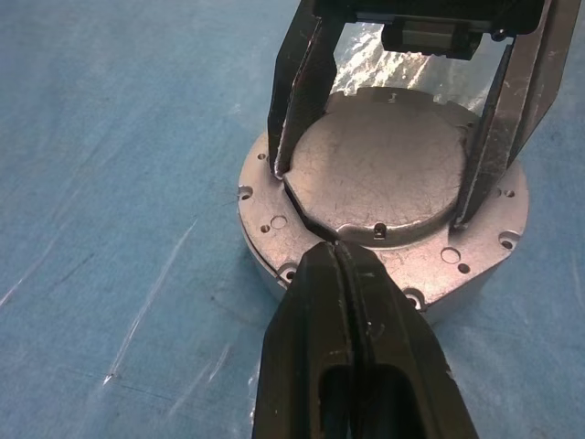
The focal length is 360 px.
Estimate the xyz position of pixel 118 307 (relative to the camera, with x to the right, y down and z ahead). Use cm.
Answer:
(-7.0, 3.4, 14.4)

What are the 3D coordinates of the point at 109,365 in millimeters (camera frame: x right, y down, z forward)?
(-69, 53, 133)

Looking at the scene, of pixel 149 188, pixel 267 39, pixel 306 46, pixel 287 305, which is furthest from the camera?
pixel 267 39

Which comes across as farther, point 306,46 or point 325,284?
point 306,46

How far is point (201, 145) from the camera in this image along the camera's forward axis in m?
0.186

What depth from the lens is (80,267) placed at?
0.155 m

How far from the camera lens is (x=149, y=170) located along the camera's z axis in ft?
0.591

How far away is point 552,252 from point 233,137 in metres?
0.151

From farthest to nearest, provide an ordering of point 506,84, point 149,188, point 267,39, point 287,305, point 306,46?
point 267,39 → point 149,188 → point 306,46 → point 506,84 → point 287,305

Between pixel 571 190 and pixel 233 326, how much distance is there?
0.500 feet

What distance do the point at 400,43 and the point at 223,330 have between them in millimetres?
129

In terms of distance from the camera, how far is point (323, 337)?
0.206ft

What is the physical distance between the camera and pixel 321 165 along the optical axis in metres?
0.118

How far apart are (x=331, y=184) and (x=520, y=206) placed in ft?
0.185

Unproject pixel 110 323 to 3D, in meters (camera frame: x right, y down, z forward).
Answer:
(-0.072, 0.040, 0.141)

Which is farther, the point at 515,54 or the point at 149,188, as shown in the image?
the point at 149,188

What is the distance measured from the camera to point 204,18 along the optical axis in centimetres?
25.0

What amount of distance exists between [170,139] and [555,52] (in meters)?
0.165

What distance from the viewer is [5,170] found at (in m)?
0.189

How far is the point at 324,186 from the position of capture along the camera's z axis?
0.375 ft

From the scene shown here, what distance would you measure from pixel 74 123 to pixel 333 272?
0.194m

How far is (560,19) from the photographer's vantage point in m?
0.095
